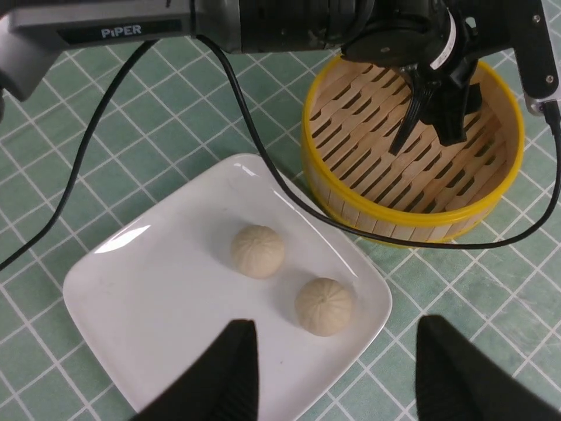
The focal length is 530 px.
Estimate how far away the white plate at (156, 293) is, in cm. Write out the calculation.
Physical size ≈ 24.4 cm
Opposite edges: (119, 389), (335, 229)
Apparent size = sqrt((335 - 119)^2 + (389 - 229)^2) = 269 px
Distance from the camera = focal length * physical size / apparent size = 530 * 24.4 / 269 = 48.1 cm
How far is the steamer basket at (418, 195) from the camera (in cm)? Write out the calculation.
Physical size ≈ 21.7 cm
Opposite edges: (301, 147), (522, 154)
Apparent size = sqrt((522 - 301)^2 + (154 - 147)^2) = 221 px
Distance from the camera = focal length * physical size / apparent size = 530 * 21.7 / 221 = 52.0 cm
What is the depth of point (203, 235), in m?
0.536
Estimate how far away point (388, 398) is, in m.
0.479
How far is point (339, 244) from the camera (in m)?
0.528
